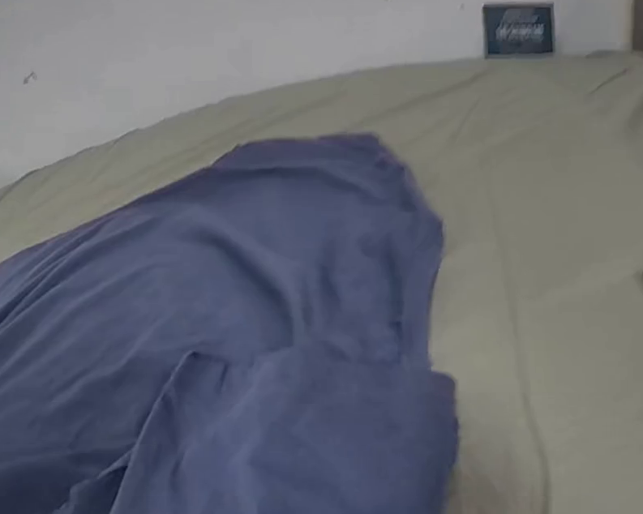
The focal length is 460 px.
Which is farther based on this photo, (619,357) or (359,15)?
(359,15)

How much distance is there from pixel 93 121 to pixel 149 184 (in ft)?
2.305

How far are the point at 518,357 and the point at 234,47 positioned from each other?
109.3cm

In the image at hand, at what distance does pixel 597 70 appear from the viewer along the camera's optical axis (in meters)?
0.688

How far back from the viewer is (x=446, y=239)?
0.361m

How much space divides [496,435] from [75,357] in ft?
0.997

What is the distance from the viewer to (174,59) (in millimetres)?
1103

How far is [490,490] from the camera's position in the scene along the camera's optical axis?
0.187m

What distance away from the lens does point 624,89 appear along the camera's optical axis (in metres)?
0.585

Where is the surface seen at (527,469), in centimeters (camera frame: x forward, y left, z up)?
(19.1, -10.0, -10.1)

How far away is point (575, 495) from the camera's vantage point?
17.3cm

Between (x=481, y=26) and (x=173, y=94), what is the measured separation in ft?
2.580

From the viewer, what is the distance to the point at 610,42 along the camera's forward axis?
964 mm

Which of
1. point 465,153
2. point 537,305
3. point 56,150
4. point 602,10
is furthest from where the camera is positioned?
point 56,150

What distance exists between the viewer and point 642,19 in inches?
28.50

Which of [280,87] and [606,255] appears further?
[280,87]

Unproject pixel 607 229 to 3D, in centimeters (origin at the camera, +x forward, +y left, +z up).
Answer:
(33.8, -23.3, 3.6)

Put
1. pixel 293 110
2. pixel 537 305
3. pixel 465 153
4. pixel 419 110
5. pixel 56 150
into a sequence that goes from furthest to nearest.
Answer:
1. pixel 56 150
2. pixel 293 110
3. pixel 419 110
4. pixel 465 153
5. pixel 537 305

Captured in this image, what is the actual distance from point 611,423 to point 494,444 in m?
0.069

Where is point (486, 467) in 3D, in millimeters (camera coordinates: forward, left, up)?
(198, -81, -101)

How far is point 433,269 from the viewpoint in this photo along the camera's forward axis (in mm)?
327

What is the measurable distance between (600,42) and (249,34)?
33.50 inches
